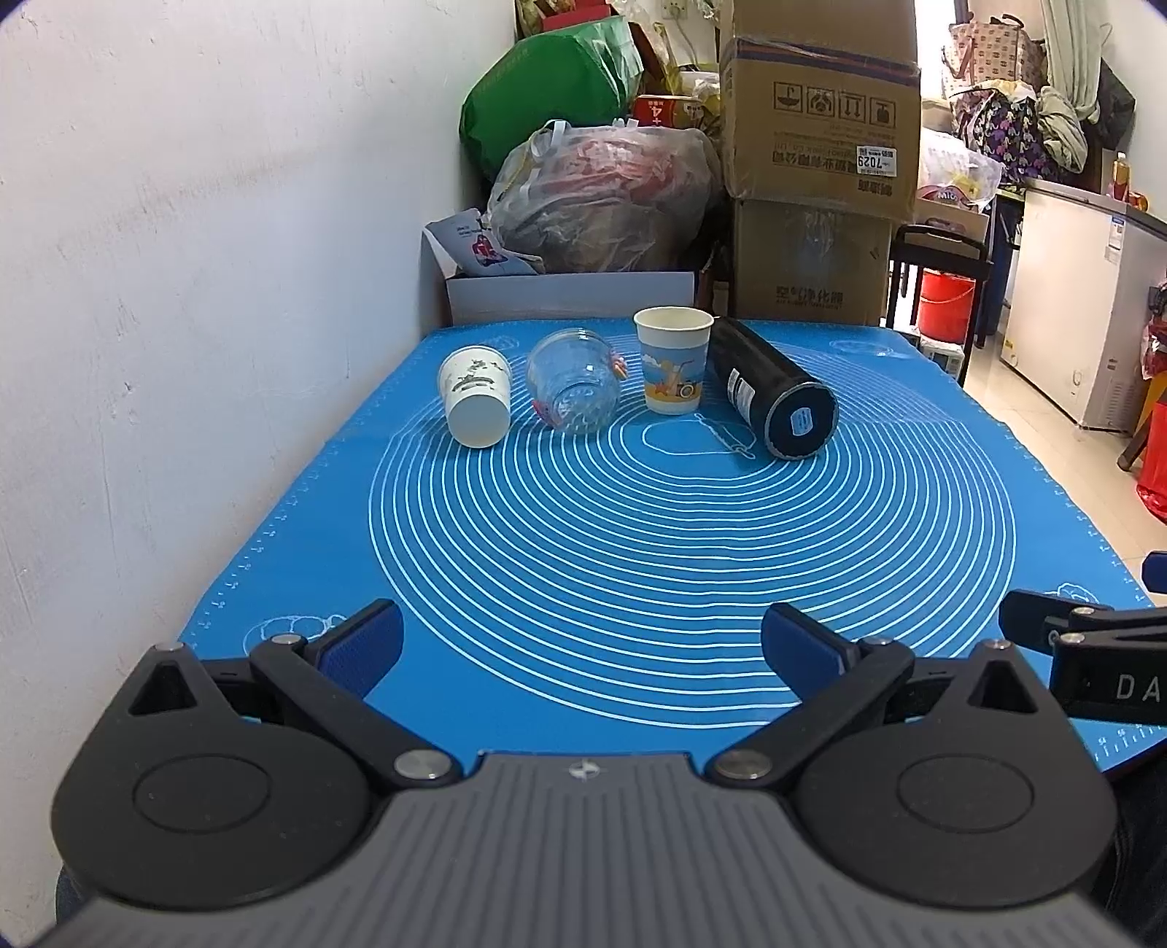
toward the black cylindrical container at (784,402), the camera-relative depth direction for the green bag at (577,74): closer
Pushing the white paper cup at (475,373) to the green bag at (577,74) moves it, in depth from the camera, farther
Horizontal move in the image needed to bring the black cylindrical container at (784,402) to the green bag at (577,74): left.
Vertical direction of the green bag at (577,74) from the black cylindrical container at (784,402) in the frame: up
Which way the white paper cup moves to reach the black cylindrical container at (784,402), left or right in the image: right.
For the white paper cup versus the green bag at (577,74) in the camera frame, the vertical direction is down.
